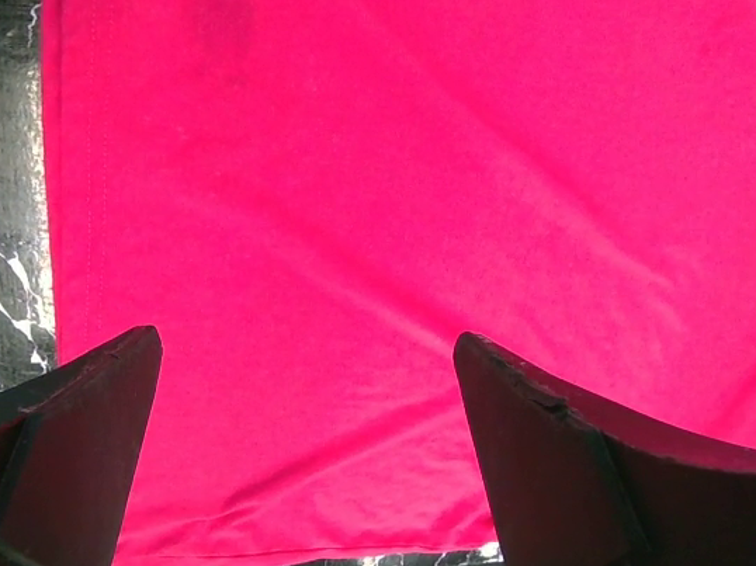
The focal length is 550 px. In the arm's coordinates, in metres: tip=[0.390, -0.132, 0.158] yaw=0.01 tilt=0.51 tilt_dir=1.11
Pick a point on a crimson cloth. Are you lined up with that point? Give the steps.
Crimson cloth: at (339, 148)
Where the gripper would land: (242, 197)
Error right in the image ≈ 0.049 m
Error up in the image ≈ 0.024 m
Image right, in the arm's axes = (cos(yaw), sin(yaw)) = (cos(0.01), sin(0.01)) = (1.000, 0.010)
Image up, in the arm's axes = (-sin(yaw), cos(yaw)) = (-0.010, 1.000)
Move = error right · image right + error up · image up = 0.049 · (1.000, 0.010) + 0.024 · (-0.010, 1.000) = (0.049, 0.024) m
Goal = tip + move = (0.390, -0.132) + (0.049, 0.024) = (0.439, -0.108) m
Length of the move = √(0.049² + 0.024²) = 0.055 m
Lined up (within 0.02 m)? 0.055 ≥ 0.02, so no
